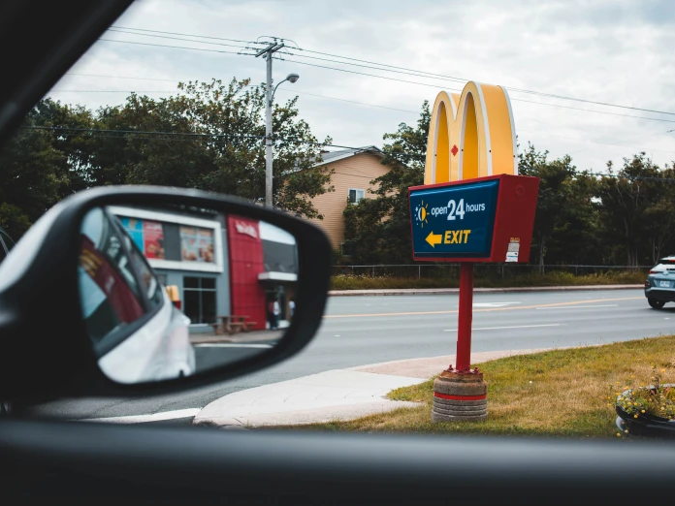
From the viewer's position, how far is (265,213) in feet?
4.13

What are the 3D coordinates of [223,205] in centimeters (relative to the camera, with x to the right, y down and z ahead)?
(-18, -8, 120)

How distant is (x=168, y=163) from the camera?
817cm

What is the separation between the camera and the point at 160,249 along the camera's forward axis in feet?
3.83

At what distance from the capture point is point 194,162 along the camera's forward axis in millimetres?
15016

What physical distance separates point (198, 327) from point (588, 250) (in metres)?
40.8

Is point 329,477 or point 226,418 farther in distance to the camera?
point 226,418

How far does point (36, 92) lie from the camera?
54.5 inches

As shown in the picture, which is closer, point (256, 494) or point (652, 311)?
point (256, 494)

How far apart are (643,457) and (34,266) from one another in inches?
37.5

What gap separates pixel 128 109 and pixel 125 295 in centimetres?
260

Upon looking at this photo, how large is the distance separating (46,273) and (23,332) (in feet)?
0.28

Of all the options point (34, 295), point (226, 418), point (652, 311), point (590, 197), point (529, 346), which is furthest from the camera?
point (590, 197)

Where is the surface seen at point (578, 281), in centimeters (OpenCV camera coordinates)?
(1154, 137, 3600)

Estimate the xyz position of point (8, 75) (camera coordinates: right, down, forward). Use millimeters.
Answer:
(-570, -308, 1314)

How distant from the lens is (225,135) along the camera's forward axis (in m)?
19.3

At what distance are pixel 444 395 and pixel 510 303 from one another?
672 inches

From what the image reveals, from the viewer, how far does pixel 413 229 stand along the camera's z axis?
6.81 meters

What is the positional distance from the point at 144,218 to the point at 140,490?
1.38 feet

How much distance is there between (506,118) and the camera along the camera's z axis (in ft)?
20.5

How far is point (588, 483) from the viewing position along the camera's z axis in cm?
112

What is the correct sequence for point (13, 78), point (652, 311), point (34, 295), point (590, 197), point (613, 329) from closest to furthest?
point (34, 295)
point (13, 78)
point (613, 329)
point (652, 311)
point (590, 197)

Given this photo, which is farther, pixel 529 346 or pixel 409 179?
pixel 409 179
